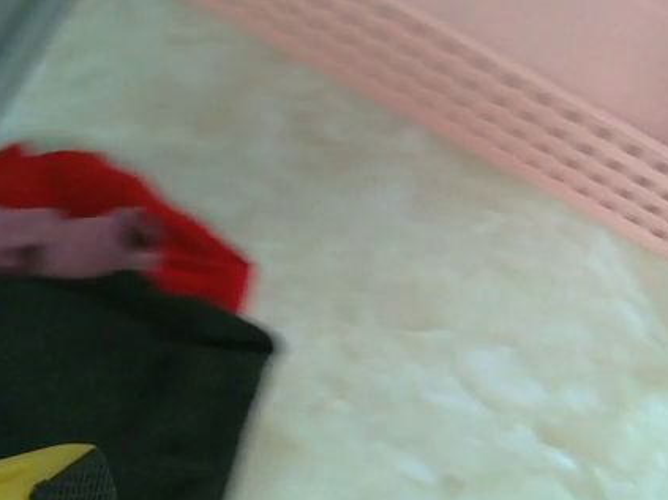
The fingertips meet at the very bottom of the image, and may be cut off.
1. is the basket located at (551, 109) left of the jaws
nope
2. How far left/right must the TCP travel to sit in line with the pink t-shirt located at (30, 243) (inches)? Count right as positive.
-4.7
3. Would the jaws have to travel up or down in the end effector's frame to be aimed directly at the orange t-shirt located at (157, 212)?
down
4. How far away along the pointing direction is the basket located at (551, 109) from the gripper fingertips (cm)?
19.2
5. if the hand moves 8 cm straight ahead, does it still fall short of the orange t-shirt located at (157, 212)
yep
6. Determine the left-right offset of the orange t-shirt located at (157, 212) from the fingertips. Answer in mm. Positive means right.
-114
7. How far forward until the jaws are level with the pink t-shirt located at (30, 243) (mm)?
103
